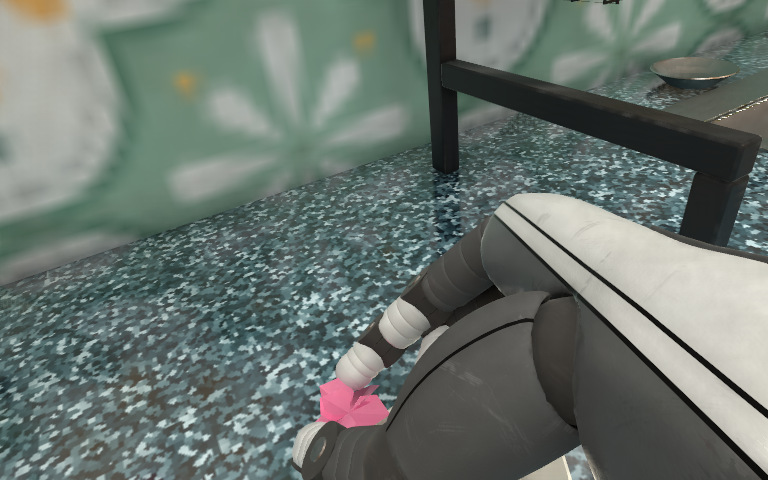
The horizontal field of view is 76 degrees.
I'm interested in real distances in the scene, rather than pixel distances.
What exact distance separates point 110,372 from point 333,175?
24.1cm

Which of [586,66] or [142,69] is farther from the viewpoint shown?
[586,66]

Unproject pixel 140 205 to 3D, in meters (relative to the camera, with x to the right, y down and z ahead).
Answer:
(-0.184, -0.026, 0.369)

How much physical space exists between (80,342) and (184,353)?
0.070 meters

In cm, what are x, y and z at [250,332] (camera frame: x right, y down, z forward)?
(-7.5, 5.2, 27.6)

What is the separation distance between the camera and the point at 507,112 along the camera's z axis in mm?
511

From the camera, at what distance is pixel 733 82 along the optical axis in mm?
516

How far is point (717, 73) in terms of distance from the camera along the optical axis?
1.743 ft

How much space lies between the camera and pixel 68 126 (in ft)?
1.063

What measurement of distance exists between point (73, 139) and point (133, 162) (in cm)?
3.9

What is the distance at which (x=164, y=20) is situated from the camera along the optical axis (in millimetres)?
325

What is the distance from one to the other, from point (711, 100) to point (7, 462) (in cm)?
60.6

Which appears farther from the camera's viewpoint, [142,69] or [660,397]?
[142,69]

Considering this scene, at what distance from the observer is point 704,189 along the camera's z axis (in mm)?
221

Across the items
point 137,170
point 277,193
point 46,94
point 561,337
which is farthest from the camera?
point 277,193

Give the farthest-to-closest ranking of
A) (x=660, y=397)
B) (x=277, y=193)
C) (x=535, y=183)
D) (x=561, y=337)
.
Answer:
1. (x=277, y=193)
2. (x=535, y=183)
3. (x=561, y=337)
4. (x=660, y=397)

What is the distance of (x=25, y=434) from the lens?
233 millimetres

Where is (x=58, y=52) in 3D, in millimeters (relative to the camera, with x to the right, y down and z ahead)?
(-203, -117, 305)

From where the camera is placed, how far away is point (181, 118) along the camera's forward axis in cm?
35.7

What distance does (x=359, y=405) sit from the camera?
16.9 cm

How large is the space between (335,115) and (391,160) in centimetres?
6.8

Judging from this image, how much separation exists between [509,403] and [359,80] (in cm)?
37.1

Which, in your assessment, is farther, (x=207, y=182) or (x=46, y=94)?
(x=207, y=182)
